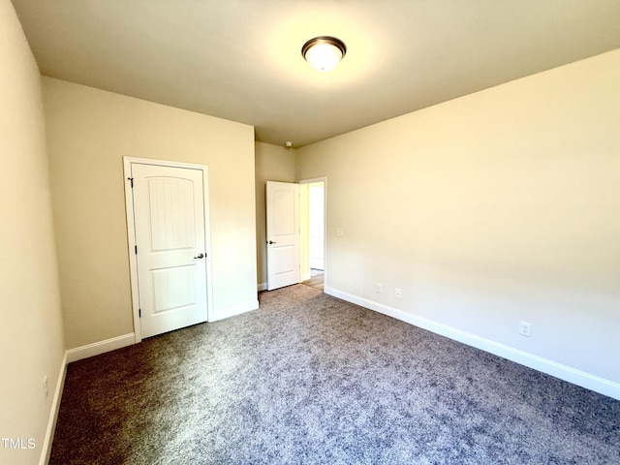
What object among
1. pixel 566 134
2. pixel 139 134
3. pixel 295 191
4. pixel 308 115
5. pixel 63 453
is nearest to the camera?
pixel 63 453

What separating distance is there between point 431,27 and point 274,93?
1511 millimetres

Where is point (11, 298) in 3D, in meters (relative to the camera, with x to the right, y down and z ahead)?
(-1.44, 0.32, 1.17)

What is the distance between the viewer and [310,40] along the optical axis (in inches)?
69.9

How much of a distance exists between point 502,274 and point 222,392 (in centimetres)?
288

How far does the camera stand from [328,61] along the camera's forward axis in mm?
1850

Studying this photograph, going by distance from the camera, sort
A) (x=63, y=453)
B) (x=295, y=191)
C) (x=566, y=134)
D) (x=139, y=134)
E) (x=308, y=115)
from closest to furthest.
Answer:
(x=63, y=453) < (x=566, y=134) < (x=139, y=134) < (x=308, y=115) < (x=295, y=191)

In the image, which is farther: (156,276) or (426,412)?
(156,276)

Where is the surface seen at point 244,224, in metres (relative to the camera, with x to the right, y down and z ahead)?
(-0.96, -0.12, 3.58)

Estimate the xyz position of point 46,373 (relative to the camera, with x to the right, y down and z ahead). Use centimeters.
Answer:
(-180, 97, 167)

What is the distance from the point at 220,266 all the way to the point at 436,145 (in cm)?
320

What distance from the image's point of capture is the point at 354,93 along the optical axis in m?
2.58

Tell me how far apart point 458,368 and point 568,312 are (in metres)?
1.06

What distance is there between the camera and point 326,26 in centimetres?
166

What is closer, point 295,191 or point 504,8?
point 504,8

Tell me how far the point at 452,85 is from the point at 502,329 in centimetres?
253

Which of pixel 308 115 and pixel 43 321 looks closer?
pixel 43 321

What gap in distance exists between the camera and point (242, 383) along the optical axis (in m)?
2.14

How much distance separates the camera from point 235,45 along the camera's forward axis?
1.83 metres

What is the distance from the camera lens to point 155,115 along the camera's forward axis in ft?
9.21

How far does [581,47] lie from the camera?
6.12ft

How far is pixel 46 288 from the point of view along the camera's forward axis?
1813 millimetres

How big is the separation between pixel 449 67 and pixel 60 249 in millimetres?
3965
